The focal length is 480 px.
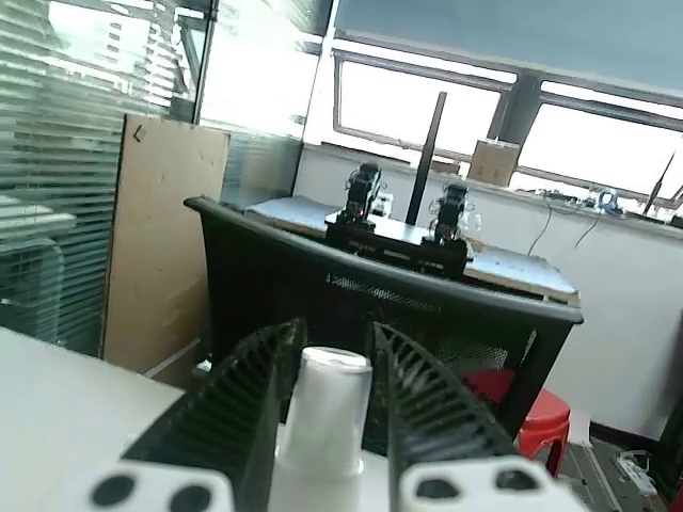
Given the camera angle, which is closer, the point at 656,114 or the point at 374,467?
the point at 374,467

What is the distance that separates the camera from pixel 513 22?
201.0 cm

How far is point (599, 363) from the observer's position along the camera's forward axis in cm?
209.3

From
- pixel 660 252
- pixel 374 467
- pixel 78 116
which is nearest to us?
pixel 374 467

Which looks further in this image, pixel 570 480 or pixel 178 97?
pixel 570 480

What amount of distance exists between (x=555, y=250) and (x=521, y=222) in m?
0.184

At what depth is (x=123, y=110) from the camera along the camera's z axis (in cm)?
110.4

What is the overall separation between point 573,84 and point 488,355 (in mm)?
1860

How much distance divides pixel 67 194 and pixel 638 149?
2.207 m

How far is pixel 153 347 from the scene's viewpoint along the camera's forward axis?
1438mm

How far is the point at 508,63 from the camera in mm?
2052

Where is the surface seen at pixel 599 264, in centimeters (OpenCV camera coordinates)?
(104.1, 3.1, 202.4)

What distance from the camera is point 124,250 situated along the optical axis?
1201 mm

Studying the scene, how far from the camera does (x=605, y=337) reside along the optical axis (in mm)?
2069

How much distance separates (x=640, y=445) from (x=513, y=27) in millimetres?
1880

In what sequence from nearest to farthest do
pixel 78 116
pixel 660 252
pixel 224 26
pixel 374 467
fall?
pixel 374 467 < pixel 78 116 < pixel 224 26 < pixel 660 252

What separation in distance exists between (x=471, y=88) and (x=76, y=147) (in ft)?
5.745

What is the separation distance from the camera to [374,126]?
7.891 ft

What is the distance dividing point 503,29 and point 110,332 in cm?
187.3

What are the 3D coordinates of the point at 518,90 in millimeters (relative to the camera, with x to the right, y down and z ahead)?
(744, -740, 2148)

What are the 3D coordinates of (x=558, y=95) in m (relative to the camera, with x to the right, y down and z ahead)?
(0.908, -0.704, 2.110)

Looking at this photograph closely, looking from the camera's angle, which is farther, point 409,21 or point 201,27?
point 409,21

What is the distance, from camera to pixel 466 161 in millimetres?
2279
